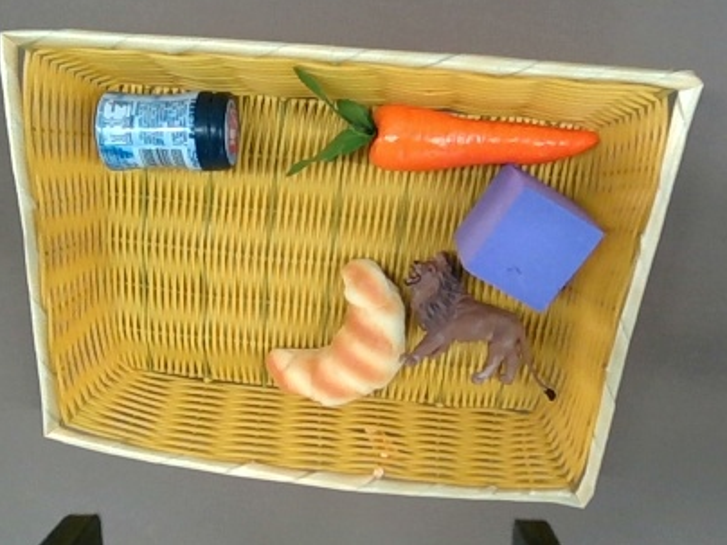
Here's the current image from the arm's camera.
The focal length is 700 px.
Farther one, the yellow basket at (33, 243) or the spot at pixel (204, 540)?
the spot at pixel (204, 540)

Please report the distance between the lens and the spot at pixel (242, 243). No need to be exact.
approximately 49 cm

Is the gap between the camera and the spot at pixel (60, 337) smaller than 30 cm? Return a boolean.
false

